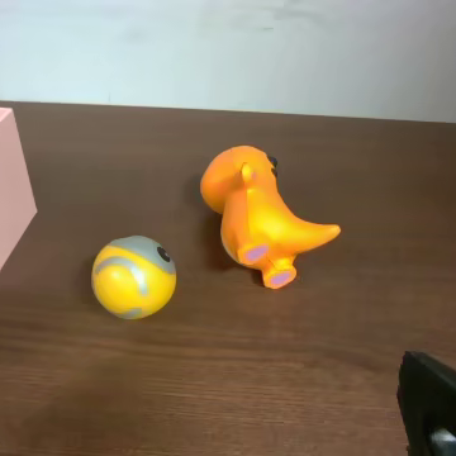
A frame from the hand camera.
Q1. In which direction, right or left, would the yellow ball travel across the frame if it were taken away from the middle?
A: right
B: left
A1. B

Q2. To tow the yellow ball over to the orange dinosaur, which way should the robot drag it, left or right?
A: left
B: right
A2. B

